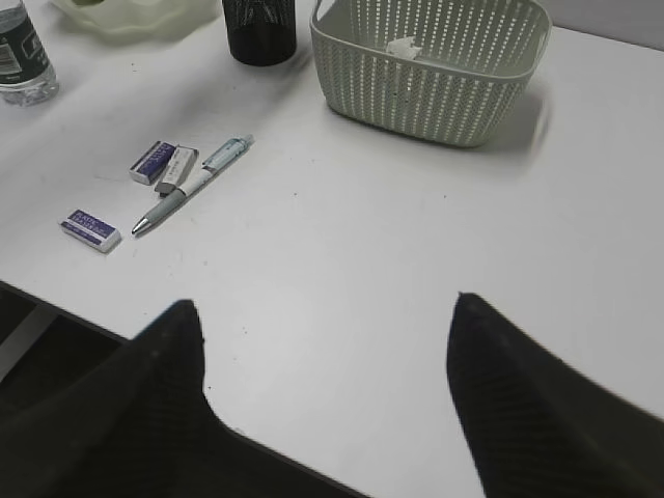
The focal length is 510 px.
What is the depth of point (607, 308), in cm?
38.0
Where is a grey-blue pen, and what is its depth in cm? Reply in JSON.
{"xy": [192, 186], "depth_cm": 44.2}
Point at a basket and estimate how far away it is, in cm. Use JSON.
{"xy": [431, 84], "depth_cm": 42.9}
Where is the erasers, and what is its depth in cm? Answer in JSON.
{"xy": [91, 231], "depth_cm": 40.5}
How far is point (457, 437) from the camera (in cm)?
32.1
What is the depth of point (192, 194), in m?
0.445
